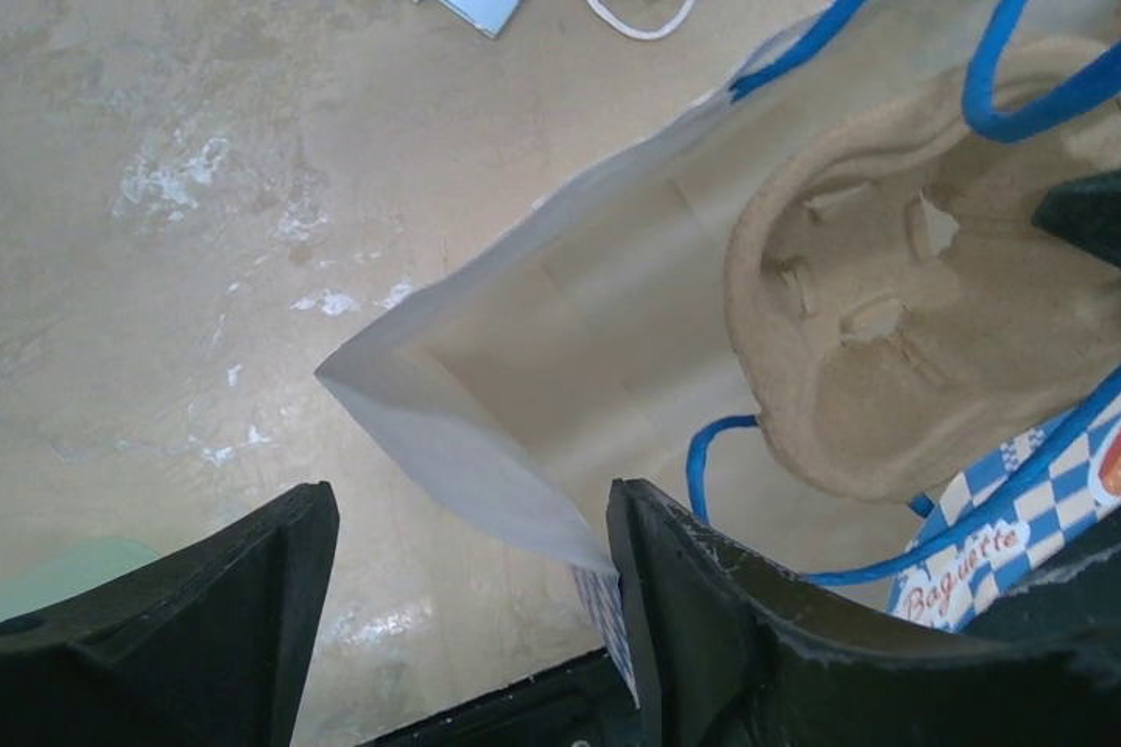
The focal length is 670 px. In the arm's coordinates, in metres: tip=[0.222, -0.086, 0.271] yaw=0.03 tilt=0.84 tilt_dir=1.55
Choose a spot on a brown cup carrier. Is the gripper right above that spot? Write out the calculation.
Brown cup carrier: pixel (928, 322)
Spot straight below the gripper: (465, 423)
Error right in the image ≈ 0.135 m
Error up in the image ≈ 0.044 m
Image right, in the arm's axes = (cos(yaw), sin(yaw)) = (cos(0.03), sin(0.03)) = (1.000, 0.030)
Image up, in the arm's axes = (-sin(yaw), cos(yaw)) = (-0.030, 1.000)
Move = error right * image right + error up * image up = 0.135 * (1.000, 0.030) + 0.044 * (-0.030, 1.000) = (0.134, 0.048) m
Target = tip + move = (0.222, -0.086) + (0.134, 0.048) = (0.356, -0.038) m
Length of the move = sqrt(0.134^2 + 0.048^2) = 0.142 m
Lined up (within 0.02 m)? 0.142 >= 0.02, so no
